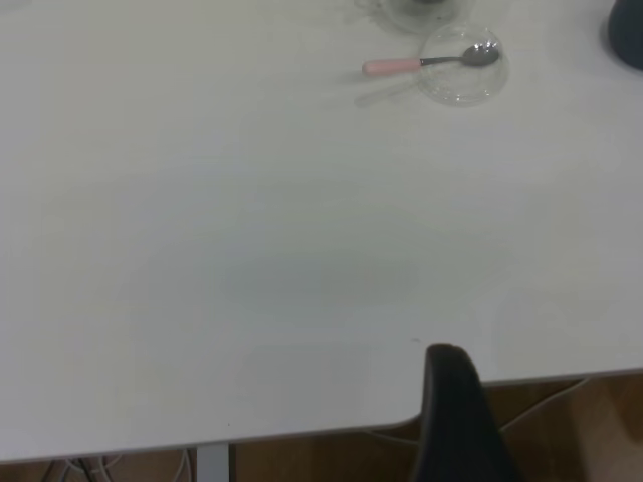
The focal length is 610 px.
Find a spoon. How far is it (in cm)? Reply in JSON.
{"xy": [480, 54], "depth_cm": 60.2}
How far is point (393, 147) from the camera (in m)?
0.562
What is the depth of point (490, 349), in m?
0.484
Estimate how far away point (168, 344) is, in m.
0.485
